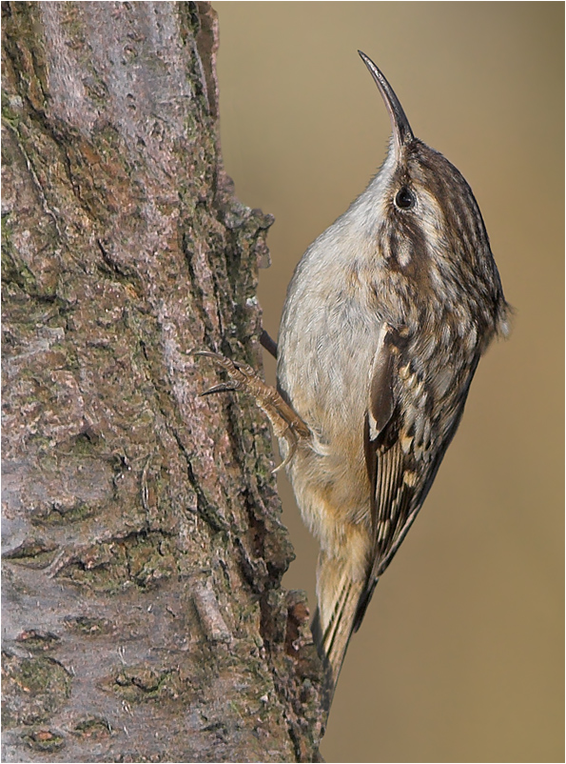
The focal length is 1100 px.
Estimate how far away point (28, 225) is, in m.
0.164
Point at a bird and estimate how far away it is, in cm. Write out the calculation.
Pixel: (378, 366)
Edges: (330, 699), (382, 75)
Size in pixels = √((382 - 330)² + (699 - 75)²) = 626 px
Physical size ≈ 11.8 cm
Depth = focal length × physical size / size in pixels = 1100 × 11.8 / 626 = 20.7 cm
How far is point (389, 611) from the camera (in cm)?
28.3
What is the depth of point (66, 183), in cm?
16.6
